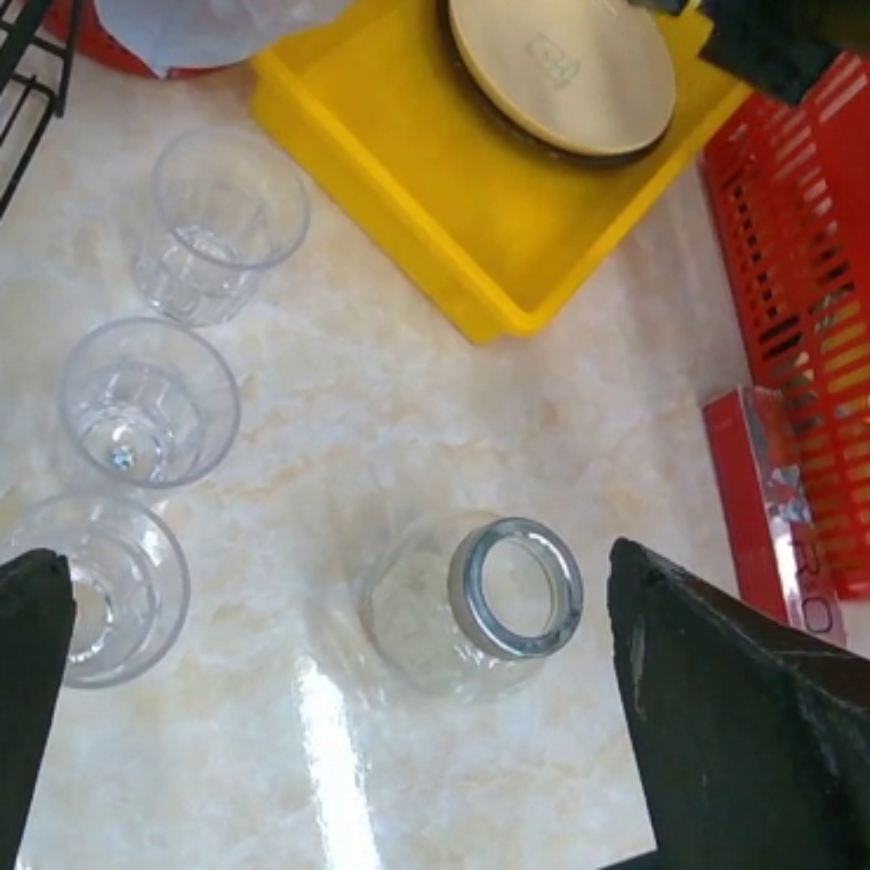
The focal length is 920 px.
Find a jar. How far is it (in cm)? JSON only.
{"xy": [476, 591], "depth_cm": 43.4}
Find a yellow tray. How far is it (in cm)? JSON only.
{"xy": [497, 226], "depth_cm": 64.8}
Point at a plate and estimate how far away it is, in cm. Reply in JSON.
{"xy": [577, 62], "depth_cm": 70.9}
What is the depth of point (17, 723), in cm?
12.5
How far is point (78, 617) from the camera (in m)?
0.462
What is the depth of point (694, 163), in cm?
75.2
